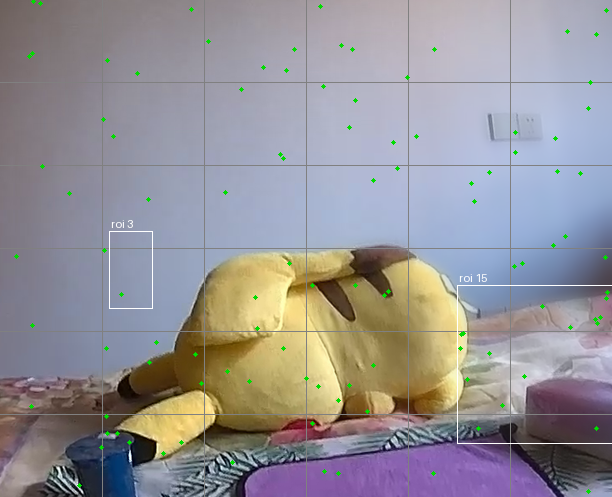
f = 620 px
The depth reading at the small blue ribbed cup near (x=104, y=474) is 0.51 m.
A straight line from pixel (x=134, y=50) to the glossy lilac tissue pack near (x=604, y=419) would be 1.57 m long.
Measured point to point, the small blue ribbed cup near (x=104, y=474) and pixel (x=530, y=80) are 1.64 m apart.
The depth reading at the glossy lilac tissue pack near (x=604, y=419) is 0.52 m.
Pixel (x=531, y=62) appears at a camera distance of 1.72 m.
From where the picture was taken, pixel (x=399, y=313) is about 0.75 m away.
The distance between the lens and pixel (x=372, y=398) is 0.74 m.
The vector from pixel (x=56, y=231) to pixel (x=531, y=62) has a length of 1.46 m.
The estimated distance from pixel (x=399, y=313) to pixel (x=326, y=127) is 1.06 m.
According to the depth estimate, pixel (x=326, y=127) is 1.72 m from the camera.
